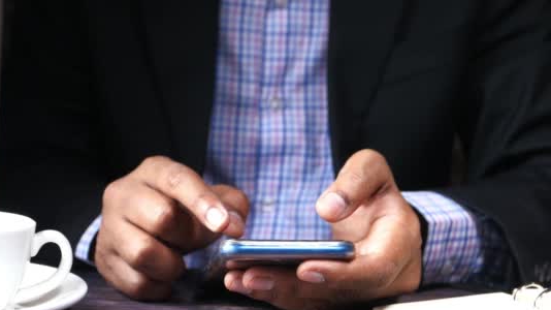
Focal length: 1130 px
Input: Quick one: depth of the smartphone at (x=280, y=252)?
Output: about 850 mm
